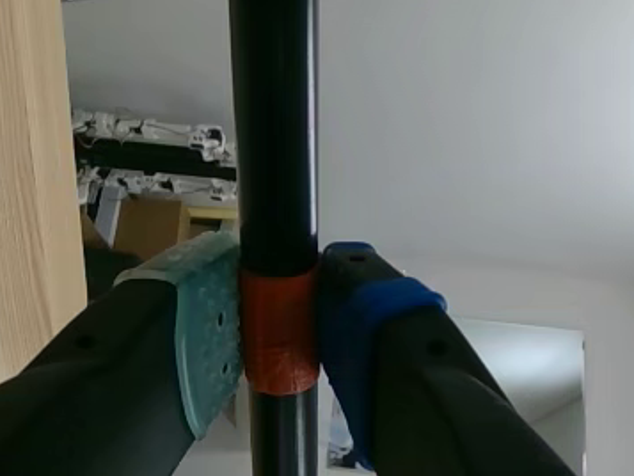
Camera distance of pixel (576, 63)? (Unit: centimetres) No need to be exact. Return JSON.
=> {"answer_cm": 171}
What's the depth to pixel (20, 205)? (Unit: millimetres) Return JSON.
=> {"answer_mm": 558}
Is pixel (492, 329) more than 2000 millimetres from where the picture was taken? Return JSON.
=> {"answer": true}
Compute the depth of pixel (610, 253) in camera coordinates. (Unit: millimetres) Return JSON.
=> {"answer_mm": 2616}
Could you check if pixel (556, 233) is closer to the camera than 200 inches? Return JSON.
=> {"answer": true}
